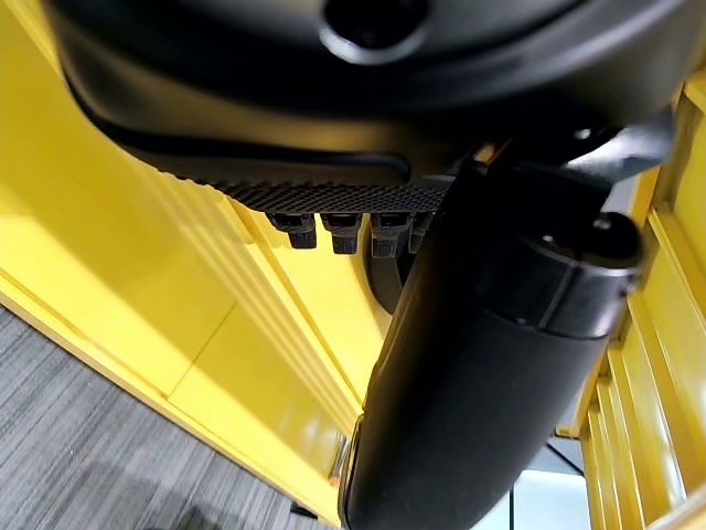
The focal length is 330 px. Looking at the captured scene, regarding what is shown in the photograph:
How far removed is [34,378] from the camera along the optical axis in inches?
22.59

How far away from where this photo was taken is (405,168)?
0.209 ft

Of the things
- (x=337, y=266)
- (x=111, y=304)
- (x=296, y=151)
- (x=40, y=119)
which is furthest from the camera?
(x=111, y=304)

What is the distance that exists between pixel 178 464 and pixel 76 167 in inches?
28.04

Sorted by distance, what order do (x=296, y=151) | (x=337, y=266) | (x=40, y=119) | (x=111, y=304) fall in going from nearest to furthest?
(x=296, y=151), (x=337, y=266), (x=40, y=119), (x=111, y=304)

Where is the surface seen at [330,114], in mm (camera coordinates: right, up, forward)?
(-6, 26, 52)

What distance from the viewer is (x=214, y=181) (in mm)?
70

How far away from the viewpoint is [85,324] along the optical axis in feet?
1.572

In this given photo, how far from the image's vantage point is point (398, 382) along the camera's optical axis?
6.7cm

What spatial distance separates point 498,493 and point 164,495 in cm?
99.8

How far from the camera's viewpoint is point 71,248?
0.466 m

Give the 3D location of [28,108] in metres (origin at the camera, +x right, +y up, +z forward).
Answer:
(-0.437, 0.218, 0.418)

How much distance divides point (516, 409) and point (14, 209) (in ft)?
1.940

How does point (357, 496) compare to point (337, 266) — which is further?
point (337, 266)

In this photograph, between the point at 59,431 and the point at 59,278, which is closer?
the point at 59,278

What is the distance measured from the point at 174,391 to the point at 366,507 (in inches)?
25.70

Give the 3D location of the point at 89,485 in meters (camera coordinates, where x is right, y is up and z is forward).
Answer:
(-0.546, -0.400, 0.646)

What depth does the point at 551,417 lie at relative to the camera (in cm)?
6.4

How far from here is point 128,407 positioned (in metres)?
0.721

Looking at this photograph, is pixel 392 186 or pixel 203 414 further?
pixel 203 414

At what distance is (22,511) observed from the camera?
21.43 inches

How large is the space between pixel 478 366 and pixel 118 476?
3.045ft

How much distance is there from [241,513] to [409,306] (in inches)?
49.16
